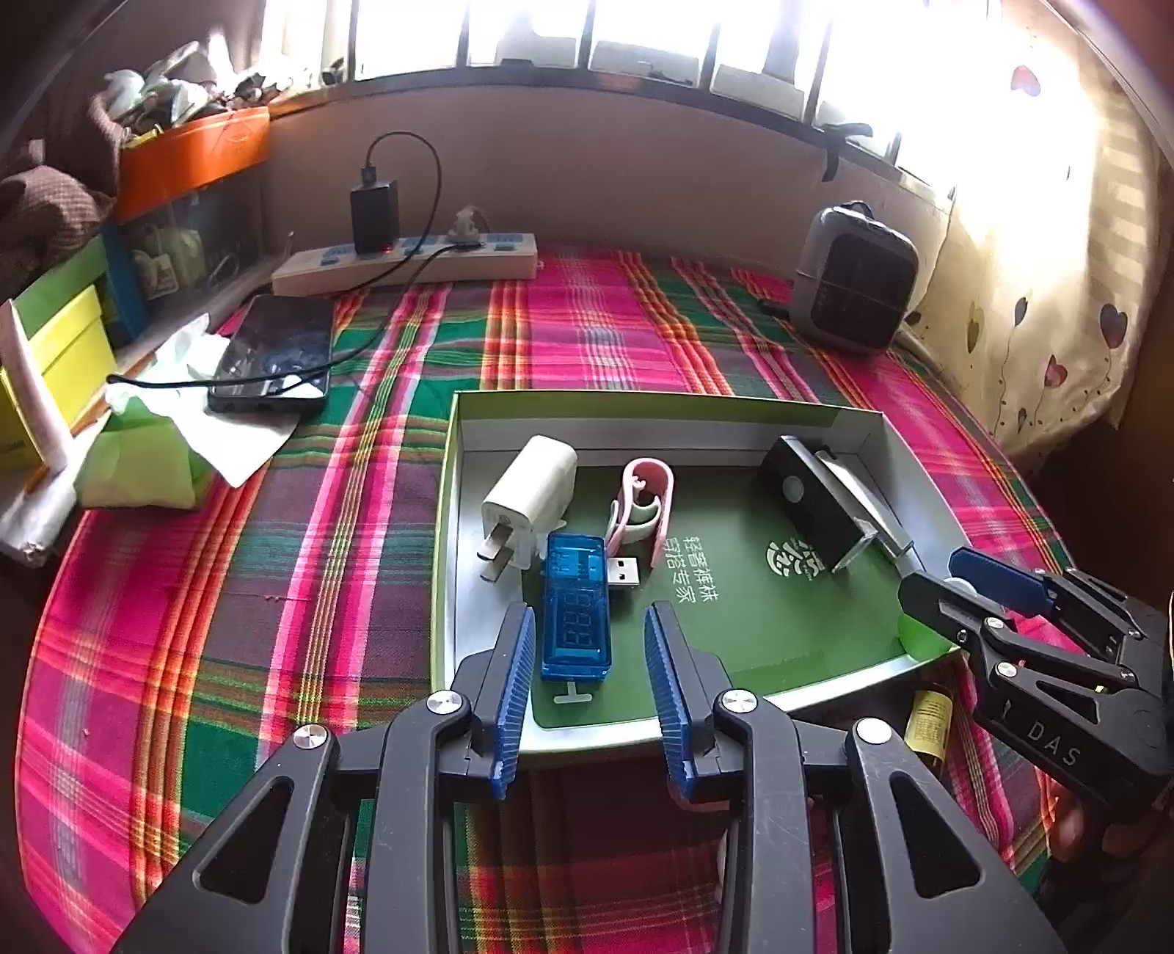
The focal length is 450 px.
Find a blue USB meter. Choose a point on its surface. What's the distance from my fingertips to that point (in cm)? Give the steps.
Where the fingertips would meet: at (584, 616), depth ≈ 13.1 cm
Blue USB meter: at (577, 624), depth ≈ 14.2 cm
Ahead = object depth - fingertip depth = 14.2 - 13.1 = 1.1 cm
Right of the fingertips ≈ -0.2 cm
Down from the fingertips ≈ 0.6 cm
Distance = √(ahead² + right² + down²) = √(1.1² + (-0.2)² + 0.6²) = 1.3 cm
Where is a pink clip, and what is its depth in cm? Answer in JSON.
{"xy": [650, 475], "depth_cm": 19.3}
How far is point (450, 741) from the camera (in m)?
0.072
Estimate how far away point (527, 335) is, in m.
0.289
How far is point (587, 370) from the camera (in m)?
0.270
